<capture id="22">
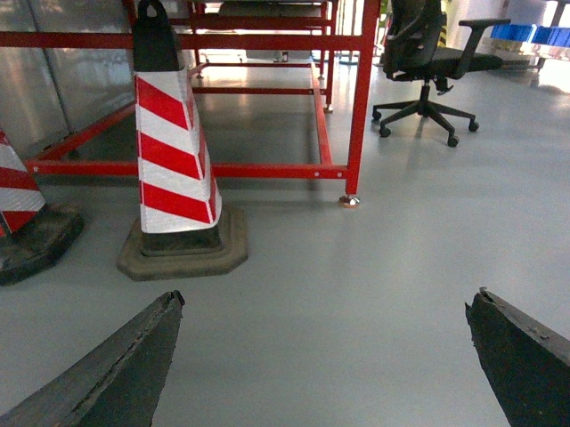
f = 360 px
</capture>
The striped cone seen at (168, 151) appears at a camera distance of 0.9 metres.
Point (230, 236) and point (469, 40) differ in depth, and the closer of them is point (230, 236).
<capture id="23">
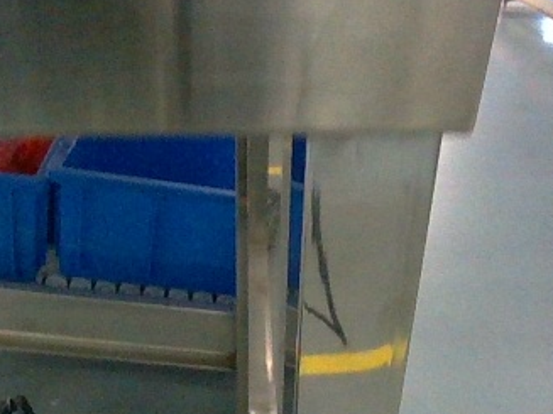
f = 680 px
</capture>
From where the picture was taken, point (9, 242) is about 0.8 metres away.
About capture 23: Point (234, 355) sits 0.9 metres from the camera.
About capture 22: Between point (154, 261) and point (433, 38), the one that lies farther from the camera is point (433, 38).
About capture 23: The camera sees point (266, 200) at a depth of 0.8 metres.
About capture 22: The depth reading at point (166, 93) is 0.9 metres.
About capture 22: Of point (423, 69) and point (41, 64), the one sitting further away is point (423, 69).
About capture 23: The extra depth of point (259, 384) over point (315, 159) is 0.7 metres.
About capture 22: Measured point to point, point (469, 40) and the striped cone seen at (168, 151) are 1.6 metres apart.
